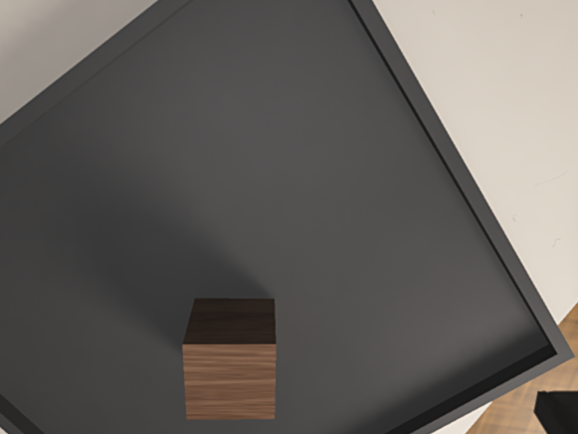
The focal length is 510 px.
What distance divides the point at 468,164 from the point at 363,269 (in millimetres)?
74

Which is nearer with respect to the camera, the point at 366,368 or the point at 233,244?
the point at 233,244

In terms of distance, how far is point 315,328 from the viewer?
0.910ft

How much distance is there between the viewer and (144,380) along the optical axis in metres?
0.28

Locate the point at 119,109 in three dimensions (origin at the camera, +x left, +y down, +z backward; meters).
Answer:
(0.078, -0.049, -0.233)

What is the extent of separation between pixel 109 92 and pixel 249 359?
13.8cm

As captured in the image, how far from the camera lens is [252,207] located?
9.91 inches

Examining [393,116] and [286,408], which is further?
[286,408]

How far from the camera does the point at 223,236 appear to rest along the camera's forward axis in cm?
25.6

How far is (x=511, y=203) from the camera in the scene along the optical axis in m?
0.26

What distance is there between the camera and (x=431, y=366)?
28.9 cm

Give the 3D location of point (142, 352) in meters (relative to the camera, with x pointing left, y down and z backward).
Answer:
(0.081, 0.075, -0.278)

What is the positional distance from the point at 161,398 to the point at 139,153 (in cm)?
14.3

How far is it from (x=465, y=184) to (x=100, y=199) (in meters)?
0.18

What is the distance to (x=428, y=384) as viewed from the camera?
29.3 centimetres

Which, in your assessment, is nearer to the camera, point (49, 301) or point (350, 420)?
point (49, 301)

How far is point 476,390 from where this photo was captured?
0.953 ft
